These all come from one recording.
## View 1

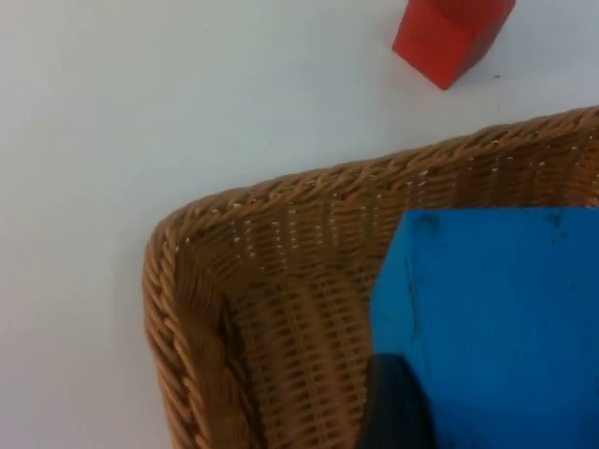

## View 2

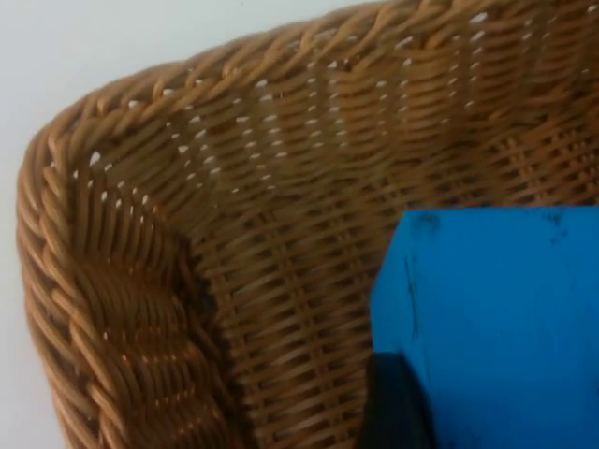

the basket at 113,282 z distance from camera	0.158 m
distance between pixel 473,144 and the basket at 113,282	0.137 m
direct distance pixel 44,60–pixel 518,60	0.179 m
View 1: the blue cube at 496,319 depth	0.121 m
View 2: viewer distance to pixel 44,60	0.231 m
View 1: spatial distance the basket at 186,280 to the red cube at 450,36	0.224 m
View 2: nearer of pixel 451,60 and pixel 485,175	pixel 451,60
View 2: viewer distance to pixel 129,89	0.159 m
